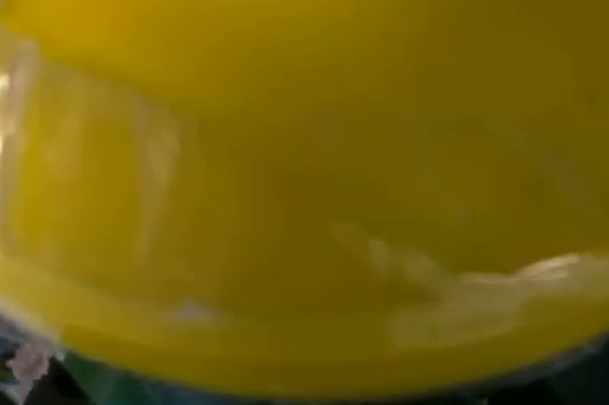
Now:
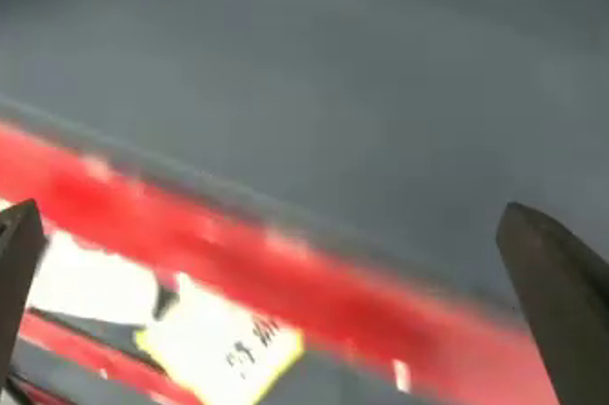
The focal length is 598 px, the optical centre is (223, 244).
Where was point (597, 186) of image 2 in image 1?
out of view
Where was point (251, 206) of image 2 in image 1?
out of view
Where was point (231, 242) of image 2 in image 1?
out of view
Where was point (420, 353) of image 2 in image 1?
out of view
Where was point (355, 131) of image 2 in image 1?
out of view
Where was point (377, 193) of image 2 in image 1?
out of view
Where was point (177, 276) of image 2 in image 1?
out of view
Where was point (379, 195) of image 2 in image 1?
out of view
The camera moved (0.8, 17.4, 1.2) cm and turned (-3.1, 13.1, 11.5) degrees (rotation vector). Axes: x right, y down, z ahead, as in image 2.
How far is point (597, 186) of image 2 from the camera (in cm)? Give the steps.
In image 1: out of view, so can't triangulate
Estimated depth ≈ 22.5 cm
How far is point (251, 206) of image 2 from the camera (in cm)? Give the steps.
In image 1: out of view, so can't triangulate
Estimated depth ≈ 21.9 cm
